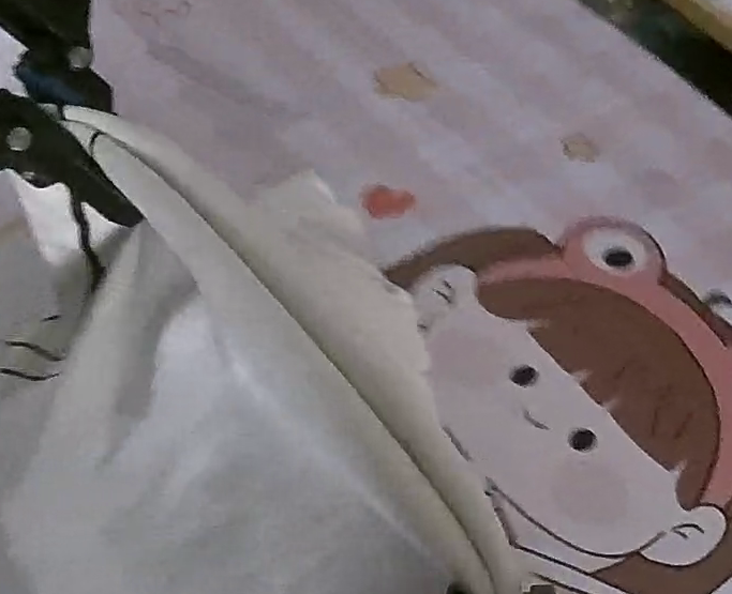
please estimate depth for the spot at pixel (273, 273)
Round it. Roughly 16 cm
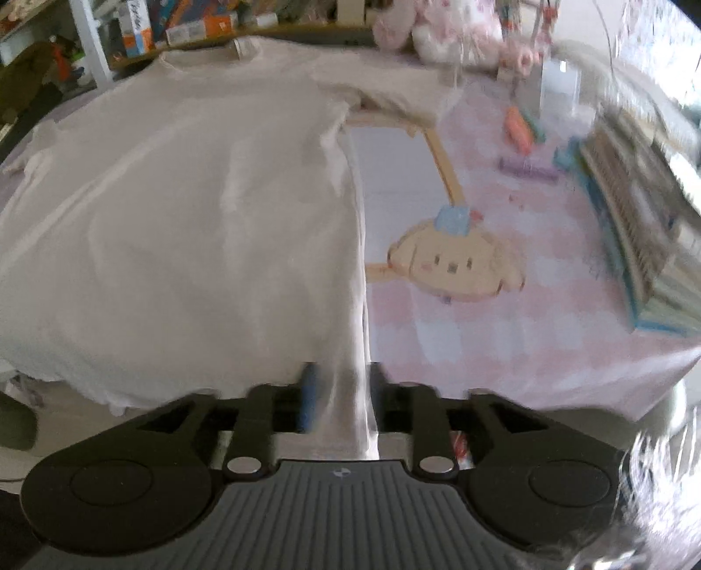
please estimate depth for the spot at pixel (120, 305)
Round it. Roughly 20 cm
